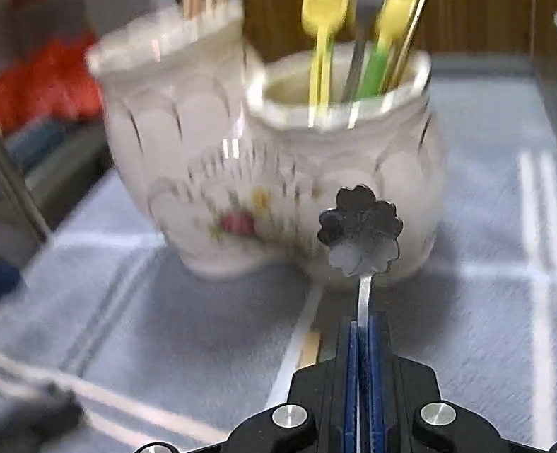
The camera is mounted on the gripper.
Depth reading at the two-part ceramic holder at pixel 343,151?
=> 162 mm
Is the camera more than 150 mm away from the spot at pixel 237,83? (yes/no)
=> yes
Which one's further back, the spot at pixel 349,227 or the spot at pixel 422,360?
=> the spot at pixel 422,360
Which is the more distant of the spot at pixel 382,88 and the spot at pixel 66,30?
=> the spot at pixel 66,30
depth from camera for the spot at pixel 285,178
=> 178 mm
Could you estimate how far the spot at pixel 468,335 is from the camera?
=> 177 mm
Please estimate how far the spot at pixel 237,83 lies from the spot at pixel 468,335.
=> 155 mm
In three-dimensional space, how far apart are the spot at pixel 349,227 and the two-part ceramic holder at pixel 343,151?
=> 43 mm
